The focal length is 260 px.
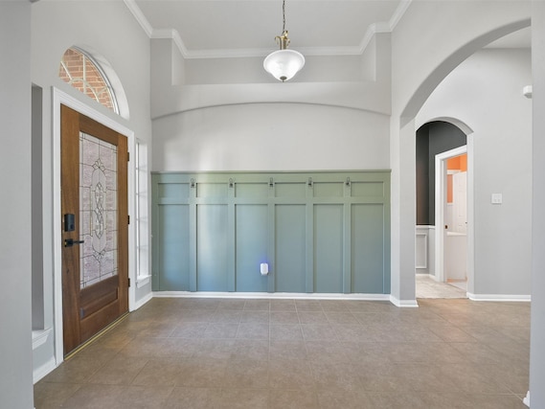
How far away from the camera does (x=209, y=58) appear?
3894 millimetres

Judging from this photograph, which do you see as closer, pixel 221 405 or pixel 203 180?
pixel 221 405

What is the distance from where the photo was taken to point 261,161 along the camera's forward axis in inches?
144

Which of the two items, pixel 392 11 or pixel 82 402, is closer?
pixel 82 402

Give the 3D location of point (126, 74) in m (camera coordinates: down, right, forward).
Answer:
(-1.52, -1.70, 2.98)

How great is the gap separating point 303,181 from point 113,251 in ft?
8.09

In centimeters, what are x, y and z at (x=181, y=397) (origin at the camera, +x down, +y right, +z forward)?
(127, -60, 170)

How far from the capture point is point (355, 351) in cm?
233

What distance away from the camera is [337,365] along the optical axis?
211 cm

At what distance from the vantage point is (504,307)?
3.41 meters

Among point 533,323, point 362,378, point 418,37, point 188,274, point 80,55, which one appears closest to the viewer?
point 533,323

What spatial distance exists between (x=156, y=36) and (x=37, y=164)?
2516 millimetres

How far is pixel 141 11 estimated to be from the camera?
10.2ft

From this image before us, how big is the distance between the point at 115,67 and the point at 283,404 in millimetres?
3438

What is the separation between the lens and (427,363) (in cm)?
218

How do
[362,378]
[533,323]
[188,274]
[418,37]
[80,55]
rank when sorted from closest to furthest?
[533,323]
[362,378]
[80,55]
[418,37]
[188,274]

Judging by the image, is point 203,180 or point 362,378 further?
point 203,180

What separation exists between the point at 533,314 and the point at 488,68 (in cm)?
357

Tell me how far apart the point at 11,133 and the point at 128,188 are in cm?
170

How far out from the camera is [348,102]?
11.6 ft

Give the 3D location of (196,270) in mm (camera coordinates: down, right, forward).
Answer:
(924, -1066, 3644)

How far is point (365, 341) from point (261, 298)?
1518mm

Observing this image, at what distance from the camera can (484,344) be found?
251cm
